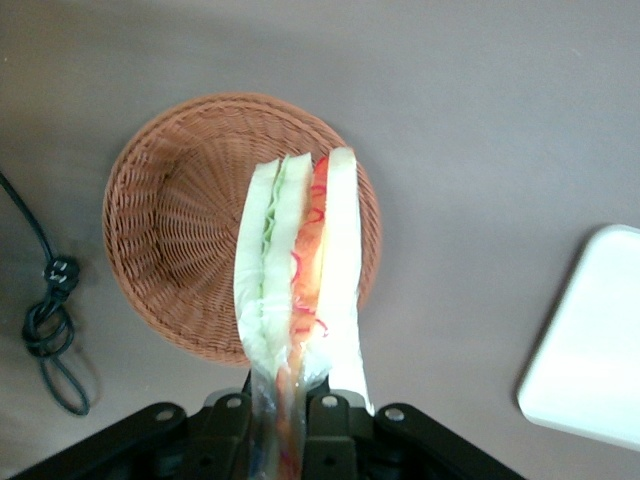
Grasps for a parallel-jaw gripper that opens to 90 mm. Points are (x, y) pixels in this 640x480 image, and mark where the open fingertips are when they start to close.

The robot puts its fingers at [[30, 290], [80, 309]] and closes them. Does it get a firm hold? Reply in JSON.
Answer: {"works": true}

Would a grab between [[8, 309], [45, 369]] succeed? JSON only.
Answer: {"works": false, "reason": "slips"}

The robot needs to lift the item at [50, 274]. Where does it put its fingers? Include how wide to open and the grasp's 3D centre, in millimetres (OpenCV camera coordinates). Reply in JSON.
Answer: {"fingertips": [[27, 290], [81, 314]], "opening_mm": 71, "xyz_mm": [-334, 72, 480]}

